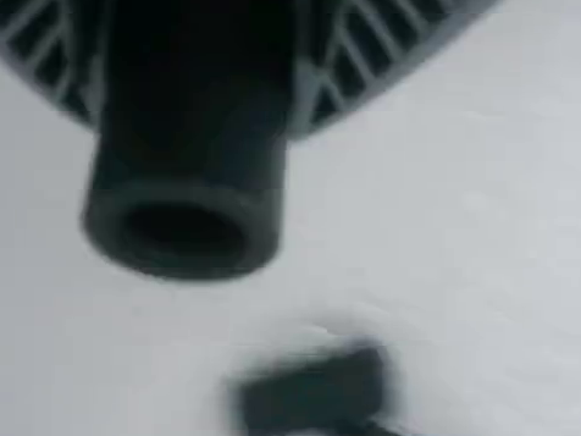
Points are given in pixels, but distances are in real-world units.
The vector from pixel [272, 393] to pixel [274, 362] has a length of 0.5 inches.
In this image, the depth of pixel [237, 385] is roughly 9.1 inches.
From where the picture was taken, pixel [278, 359] is about 9.2 inches away.
Pixel [274, 362] lies at roughly 9.2 inches from the camera.
The image puts pixel [380, 376] at a depth of 8.8 inches.
Pixel [292, 385] sits 9.0 inches from the camera.
From where the picture was taken, pixel [272, 393] is about 8.9 inches away.
As the crow flies, pixel [237, 385] to pixel [278, 359] is 0.8 inches.
